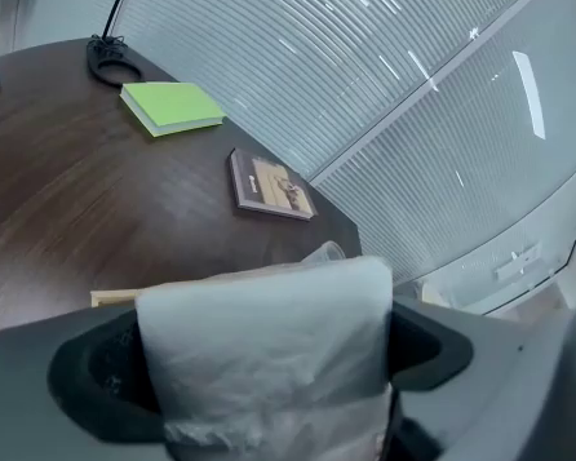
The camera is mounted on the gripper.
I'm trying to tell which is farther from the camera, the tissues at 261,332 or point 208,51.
Point 208,51
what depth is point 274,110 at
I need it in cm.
59.1 cm
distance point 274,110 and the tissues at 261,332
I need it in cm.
68.7 cm
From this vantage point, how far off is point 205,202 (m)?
0.338 m
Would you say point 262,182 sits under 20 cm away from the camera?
No
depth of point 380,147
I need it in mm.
651 mm
